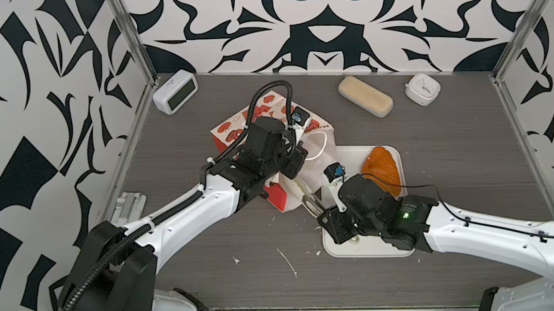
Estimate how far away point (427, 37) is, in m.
1.178
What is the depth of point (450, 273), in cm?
83.4
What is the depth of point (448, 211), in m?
0.560
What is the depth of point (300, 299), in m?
0.800
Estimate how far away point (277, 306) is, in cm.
79.0
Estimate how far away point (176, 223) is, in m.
0.490
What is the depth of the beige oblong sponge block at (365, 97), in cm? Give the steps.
Physical span ≈ 18.9 cm
Endpoints: (339, 82), (391, 112)
Span in pixels = √((391 − 339)² + (112 − 82)²) = 60 px
Focal length ≈ 370 px
Depth = focal length × physical span ÷ span in pixels = 370 × 18.9 ÷ 60 = 116.5 cm
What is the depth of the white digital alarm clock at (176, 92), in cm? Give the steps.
Physical span ≈ 14.5 cm
Endpoints: (159, 109), (193, 74)
Span in pixels = √((193 − 159)² + (109 − 74)²) = 49 px
Depth = focal length × physical span ÷ span in pixels = 370 × 14.5 ÷ 49 = 109.5 cm
